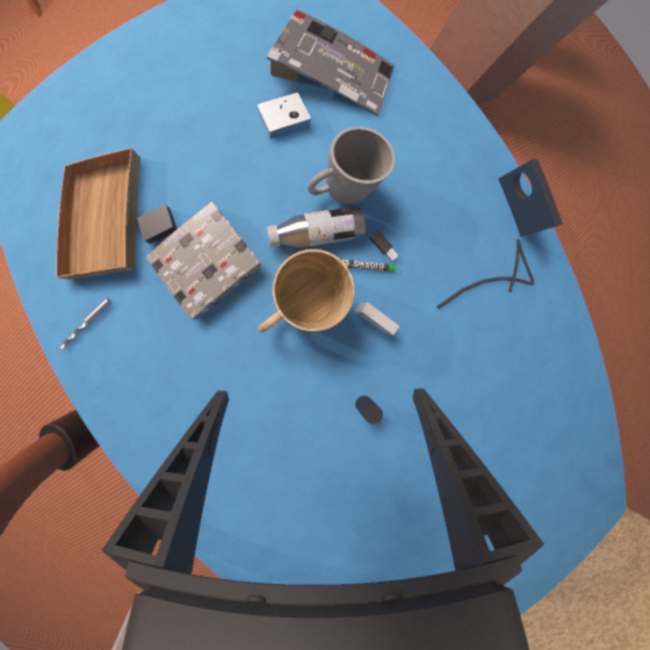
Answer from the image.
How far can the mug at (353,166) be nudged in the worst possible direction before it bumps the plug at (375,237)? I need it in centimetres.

5

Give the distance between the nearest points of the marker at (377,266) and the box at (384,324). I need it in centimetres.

5

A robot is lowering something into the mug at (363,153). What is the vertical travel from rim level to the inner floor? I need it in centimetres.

10

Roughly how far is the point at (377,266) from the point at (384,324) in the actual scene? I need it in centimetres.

9

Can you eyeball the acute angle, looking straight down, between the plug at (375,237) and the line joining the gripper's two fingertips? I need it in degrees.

48

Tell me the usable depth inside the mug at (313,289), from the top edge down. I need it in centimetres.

11

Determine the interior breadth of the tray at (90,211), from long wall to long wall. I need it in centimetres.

13

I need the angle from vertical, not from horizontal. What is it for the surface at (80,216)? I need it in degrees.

90

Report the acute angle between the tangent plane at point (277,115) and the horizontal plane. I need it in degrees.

0

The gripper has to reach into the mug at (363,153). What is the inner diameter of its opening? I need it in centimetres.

8

